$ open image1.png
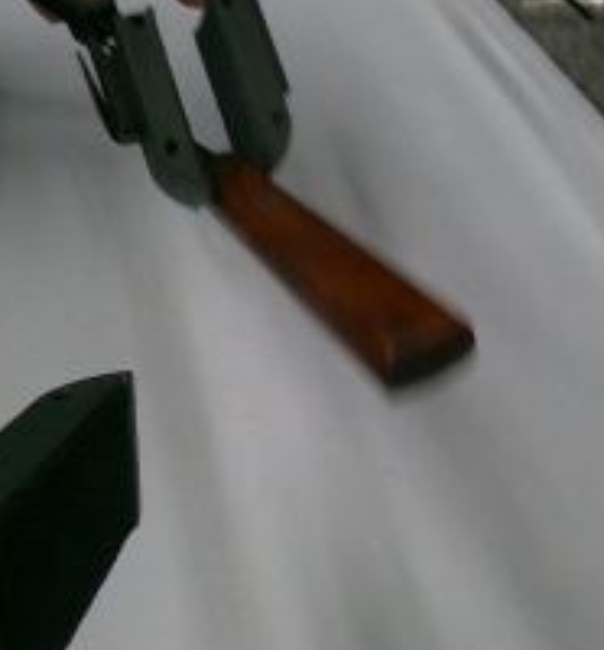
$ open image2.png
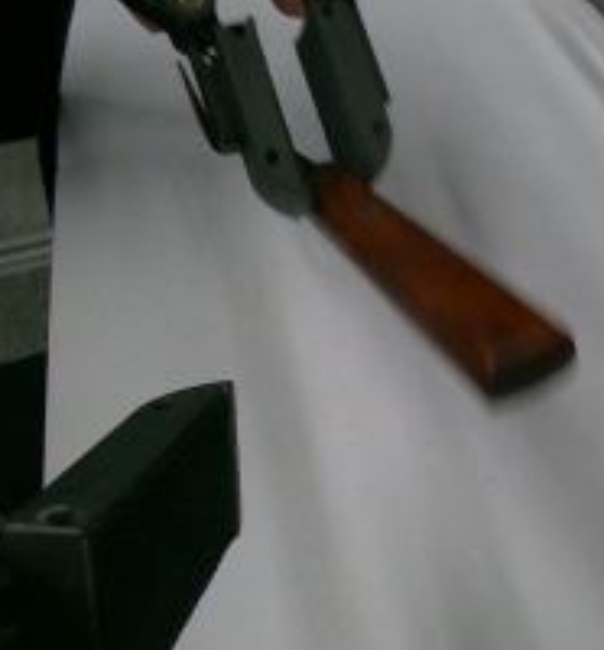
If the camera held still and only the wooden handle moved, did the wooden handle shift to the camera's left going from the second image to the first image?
yes
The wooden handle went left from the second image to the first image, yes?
yes
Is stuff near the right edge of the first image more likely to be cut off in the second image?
yes
